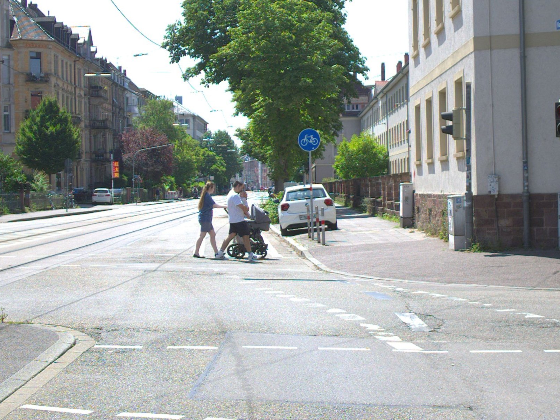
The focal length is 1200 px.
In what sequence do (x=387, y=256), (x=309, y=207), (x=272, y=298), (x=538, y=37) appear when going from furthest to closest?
(x=309, y=207)
(x=387, y=256)
(x=538, y=37)
(x=272, y=298)

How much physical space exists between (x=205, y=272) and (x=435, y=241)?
25.7 feet

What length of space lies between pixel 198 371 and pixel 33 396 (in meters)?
1.65

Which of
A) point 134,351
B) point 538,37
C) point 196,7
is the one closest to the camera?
point 134,351

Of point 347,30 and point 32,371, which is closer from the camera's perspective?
point 32,371

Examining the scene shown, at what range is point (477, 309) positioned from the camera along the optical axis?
14604 mm

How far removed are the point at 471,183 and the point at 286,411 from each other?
58.4 feet

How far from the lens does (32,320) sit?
13.1 metres

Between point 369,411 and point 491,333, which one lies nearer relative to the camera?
point 369,411

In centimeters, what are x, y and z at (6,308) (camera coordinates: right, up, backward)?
(-335, -120, -1471)

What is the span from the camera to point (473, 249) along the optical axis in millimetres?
23667

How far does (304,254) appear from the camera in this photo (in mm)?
27350

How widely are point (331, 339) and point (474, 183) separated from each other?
13508mm

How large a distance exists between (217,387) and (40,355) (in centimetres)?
219

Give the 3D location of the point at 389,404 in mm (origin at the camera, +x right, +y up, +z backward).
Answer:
(785, -1381, -8599)

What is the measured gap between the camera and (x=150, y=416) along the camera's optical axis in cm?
805

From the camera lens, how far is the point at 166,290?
17302mm

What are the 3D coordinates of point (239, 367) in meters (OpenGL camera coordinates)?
(-0.35, -1.32, -10.13)

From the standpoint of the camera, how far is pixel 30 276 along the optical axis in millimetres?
19790

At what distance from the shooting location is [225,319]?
44.0ft

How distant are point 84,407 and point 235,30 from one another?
5322cm

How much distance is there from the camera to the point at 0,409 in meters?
8.18
